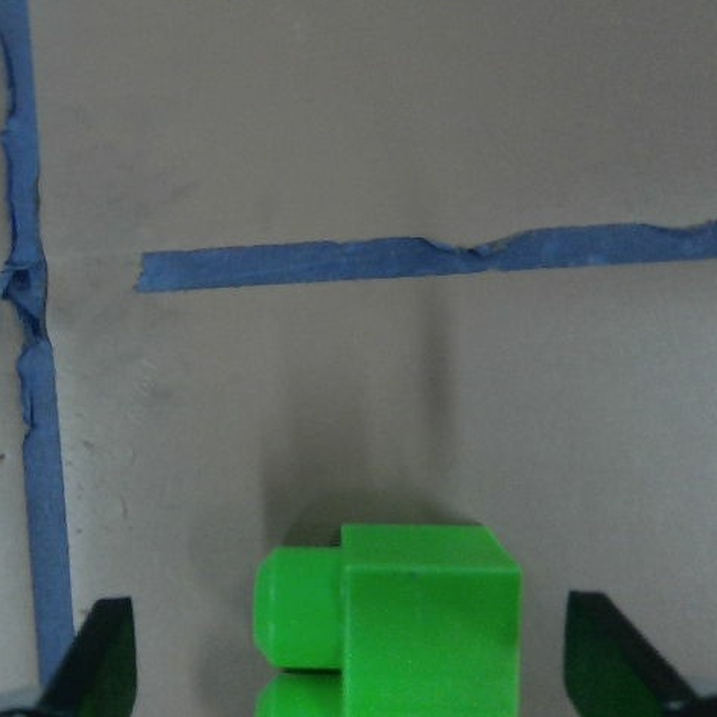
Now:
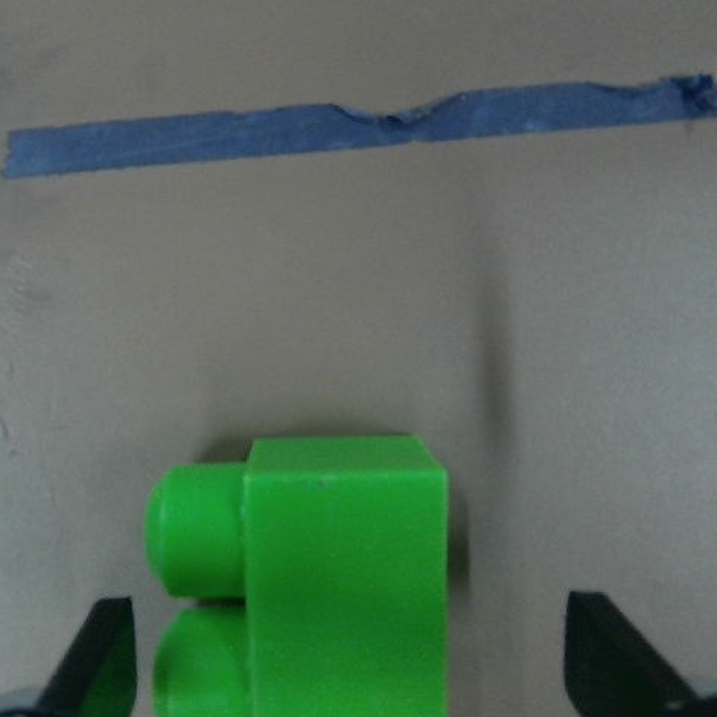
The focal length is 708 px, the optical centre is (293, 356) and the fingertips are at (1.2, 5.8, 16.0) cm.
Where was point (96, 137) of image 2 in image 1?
[217, 260]
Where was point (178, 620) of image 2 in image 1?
[276, 685]
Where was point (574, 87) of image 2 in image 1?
[631, 227]
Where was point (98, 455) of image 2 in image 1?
[203, 533]
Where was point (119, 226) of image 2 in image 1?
[233, 335]
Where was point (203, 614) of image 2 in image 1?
[300, 682]
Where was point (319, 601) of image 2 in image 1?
[408, 678]
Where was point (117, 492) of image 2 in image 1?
[219, 566]
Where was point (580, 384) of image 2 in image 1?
[633, 485]
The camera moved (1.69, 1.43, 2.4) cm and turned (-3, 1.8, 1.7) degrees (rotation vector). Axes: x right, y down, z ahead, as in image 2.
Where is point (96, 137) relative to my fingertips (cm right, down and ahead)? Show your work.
Same point in image 1: (217, 260)
Lens distortion: small
Corrected for the turn = (217, 260) rotated by (3, -1.8, -1.7) degrees = (190, 224)
Parallax in x = 190 - 96 = 94 px
Pixels from centre = 190 - 293 = -103 px
Depth = (focal length × move right - pixels from centre × move ahead) / parallax = (708 × 1.69 - (-103) × 2.4) / 94 = (1196.52 - (-247.2)) / 94 = 1443.72 / 94 = 15.4 cm
Right of the camera = (x - centre x) × depth / focal length = (96 - 293) × 15.4 / 708 = -4.3 cm
Down from the camera = (y - centre y) × depth / focal length = (137 - 356) × 15.4 / 708 = -4.8 cm
From the fingertips = (right, down, depth) - fingertips = (-4.3, -4.8, 15.4) - (1.2, 5.8, 16.0) = (-5.5, -10.6, -0.6) cm
If I closed now, would that point be between the fingertips? no
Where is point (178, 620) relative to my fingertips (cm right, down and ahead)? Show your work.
Same point in image 1: (276, 685)
Lens distortion: small
Corrected for the turn = (276, 685) rotated by (3, -1.8, -1.7) degrees = (263, 642)
Parallax in x = 263 - 178 = 85 px
Pixels from centre = 263 - 293 = -30 px
Depth = (focal length × move right - pixels from centre × move ahead) / parallax = (708 × 1.69 - (-30) × 2.4) / 85 = (1196.52 - (-72)) / 85 = 1268.52 / 85 = 14.9 cm
Right of the camera = (x - centre x) × depth / focal length = (178 - 293) × 14.9 / 708 = -2.4 cm
Down from the camera = (y - centre y) × depth / focal length = (620 - 356) × 14.9 / 708 = 5.6 cm
From the fingertips = (right, down, depth) - fingertips = (-2.4, 5.6, 14.9) - (1.2, 5.8, 16.0) = (-3.6, -0.2, -1.1) cm
If I closed now, would that point be between the fingertips? maybe
